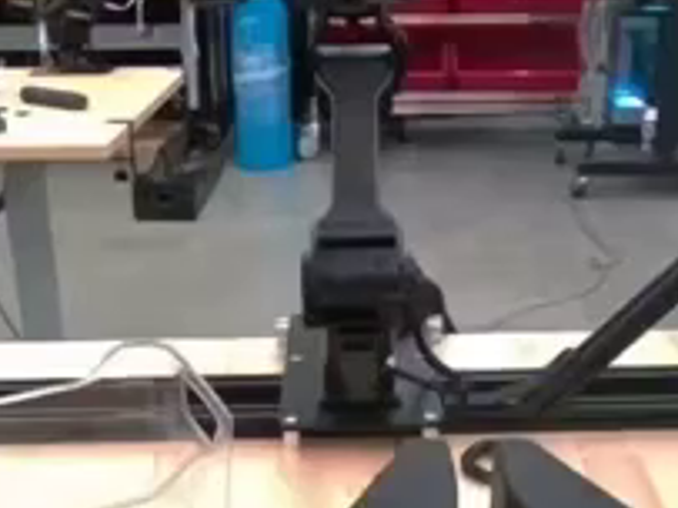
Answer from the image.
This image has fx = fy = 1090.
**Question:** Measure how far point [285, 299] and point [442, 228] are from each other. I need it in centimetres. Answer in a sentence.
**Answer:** A string stretched from point [285, 299] to point [442, 228] would measure 76 centimeters.

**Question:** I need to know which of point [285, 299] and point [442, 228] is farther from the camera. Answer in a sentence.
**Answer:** Looking at point [285, 299] and point [442, 228], the one further back is point [442, 228].

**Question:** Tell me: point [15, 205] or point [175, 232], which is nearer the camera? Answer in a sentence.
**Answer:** Between point [15, 205] and point [175, 232], the one closer to the camera is point [15, 205].

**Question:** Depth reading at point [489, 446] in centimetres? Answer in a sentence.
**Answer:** The camera sees point [489, 446] at a depth of 82 centimeters.

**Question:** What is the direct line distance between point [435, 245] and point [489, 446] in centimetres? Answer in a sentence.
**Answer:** The estimated distance from point [489, 446] to point [435, 245] is 278 centimeters.

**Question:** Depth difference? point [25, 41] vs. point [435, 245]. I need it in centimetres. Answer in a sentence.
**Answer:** The range offset of point [25, 41] beyond point [435, 245] is 100 centimeters.

